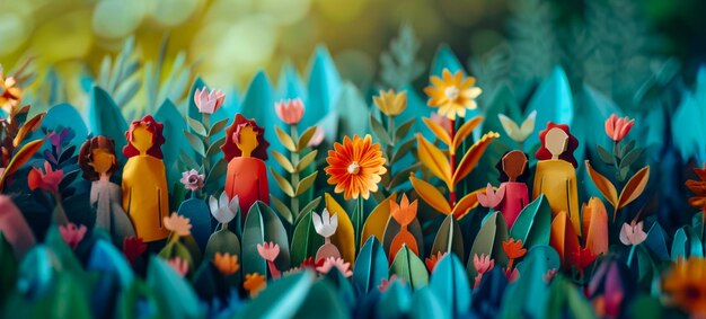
Query: Guess the length of the paper craft human figure at pixel (146, 179).
(a) 2.4 centimeters
(b) 7.9 centimeters
(c) 4.4 centimeters
(d) 14.3 centimeters
Result: (b)
Query: Guess the length of the green leaf at pixel (259, 235).
(a) 10.9 centimeters
(b) 4.6 centimeters
(c) 7.1 centimeters
Result: (b)
Query: How wide is the paper craft human figure at pixel (146, 179), for grasping purposes?
(a) 2.8 centimeters
(b) 3.9 centimeters
Result: (a)
Query: Find the true width of the orange gerbera flower at pixel (355, 167).
(a) 1.0 centimeters
(b) 8.9 centimeters
(c) 2.1 centimeters
(d) 4.3 centimeters
Result: (d)
